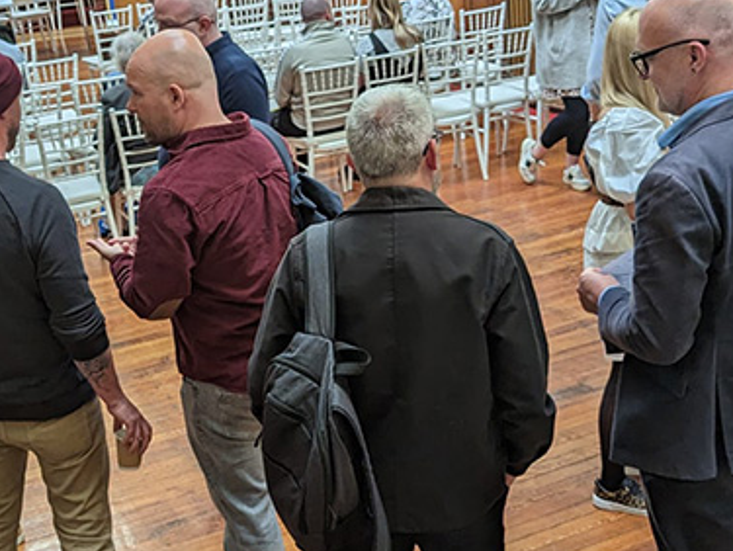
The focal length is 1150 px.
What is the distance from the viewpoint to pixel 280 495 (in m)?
2.03

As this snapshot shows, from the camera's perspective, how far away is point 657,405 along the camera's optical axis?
2102 millimetres

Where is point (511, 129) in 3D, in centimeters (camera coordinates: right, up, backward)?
(103, 104, -851)

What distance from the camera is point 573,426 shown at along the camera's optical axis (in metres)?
4.14

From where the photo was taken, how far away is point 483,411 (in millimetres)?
2033

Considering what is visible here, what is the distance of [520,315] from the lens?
78.8 inches

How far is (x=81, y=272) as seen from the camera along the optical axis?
243 cm

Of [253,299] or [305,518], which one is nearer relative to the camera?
[305,518]

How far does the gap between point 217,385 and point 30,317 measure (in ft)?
1.48

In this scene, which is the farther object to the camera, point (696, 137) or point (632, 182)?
point (632, 182)

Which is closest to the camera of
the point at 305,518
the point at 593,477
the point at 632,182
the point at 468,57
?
the point at 305,518

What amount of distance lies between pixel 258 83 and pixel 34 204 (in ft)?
4.40

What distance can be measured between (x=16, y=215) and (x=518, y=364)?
107cm

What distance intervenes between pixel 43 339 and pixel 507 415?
1019 millimetres

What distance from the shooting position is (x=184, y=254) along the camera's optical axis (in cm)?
242

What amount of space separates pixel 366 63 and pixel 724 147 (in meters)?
4.34

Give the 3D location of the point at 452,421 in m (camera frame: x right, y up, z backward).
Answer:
(0.15, -0.26, -2.02)

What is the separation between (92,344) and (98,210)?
4175mm

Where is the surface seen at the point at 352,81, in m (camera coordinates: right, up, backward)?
(-0.08, 1.03, -6.20)

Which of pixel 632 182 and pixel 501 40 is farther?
pixel 501 40

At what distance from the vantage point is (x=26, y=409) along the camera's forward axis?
2477mm

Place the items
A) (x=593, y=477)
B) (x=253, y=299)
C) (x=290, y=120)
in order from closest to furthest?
(x=253, y=299), (x=593, y=477), (x=290, y=120)

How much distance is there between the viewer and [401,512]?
205 cm
